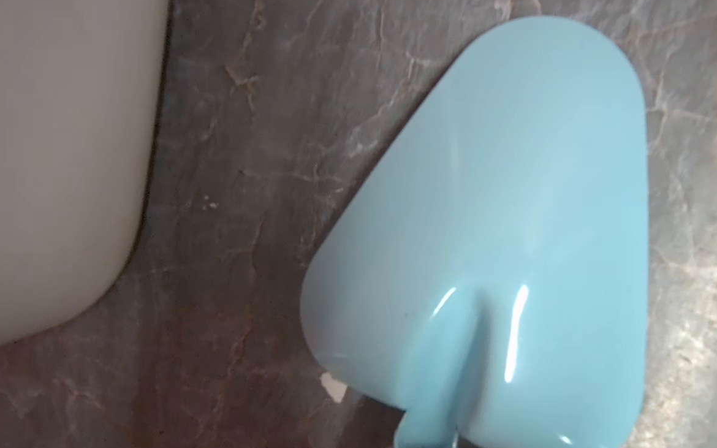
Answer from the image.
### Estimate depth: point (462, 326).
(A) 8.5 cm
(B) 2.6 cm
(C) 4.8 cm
A

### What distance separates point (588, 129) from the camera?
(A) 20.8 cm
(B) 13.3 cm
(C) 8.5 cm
C

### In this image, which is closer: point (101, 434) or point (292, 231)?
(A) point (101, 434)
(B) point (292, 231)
B

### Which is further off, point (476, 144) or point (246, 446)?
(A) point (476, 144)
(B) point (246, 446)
B

